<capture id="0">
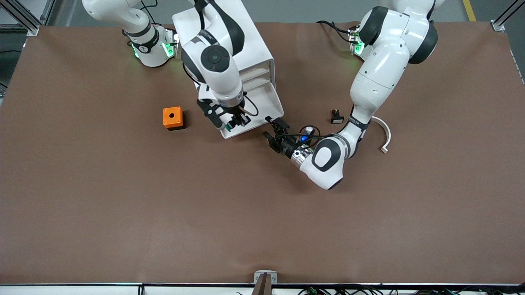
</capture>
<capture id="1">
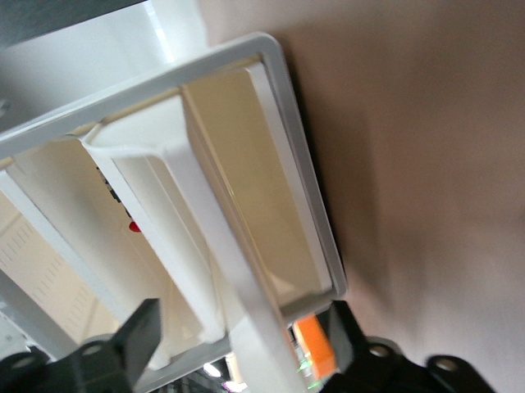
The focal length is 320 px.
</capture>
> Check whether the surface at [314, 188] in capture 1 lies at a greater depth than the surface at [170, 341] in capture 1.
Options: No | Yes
No
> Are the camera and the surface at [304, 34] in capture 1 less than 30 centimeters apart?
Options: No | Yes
Yes
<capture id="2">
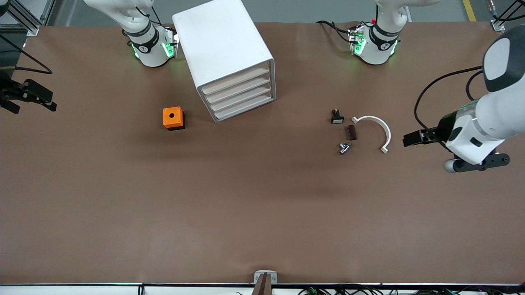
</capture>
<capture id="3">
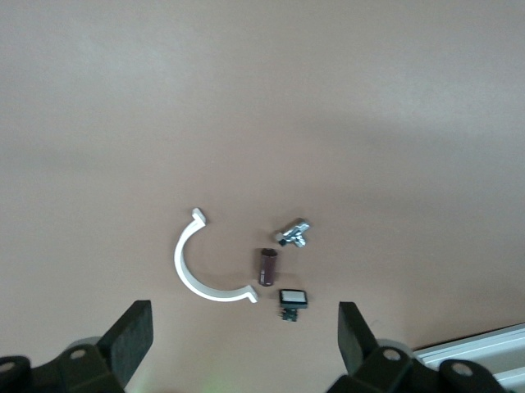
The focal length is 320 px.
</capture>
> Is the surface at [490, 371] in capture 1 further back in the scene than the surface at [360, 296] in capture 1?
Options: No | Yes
No
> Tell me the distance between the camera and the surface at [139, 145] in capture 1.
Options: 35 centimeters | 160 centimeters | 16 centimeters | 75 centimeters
16 centimeters
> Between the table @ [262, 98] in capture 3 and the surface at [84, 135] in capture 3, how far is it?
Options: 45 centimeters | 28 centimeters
28 centimeters
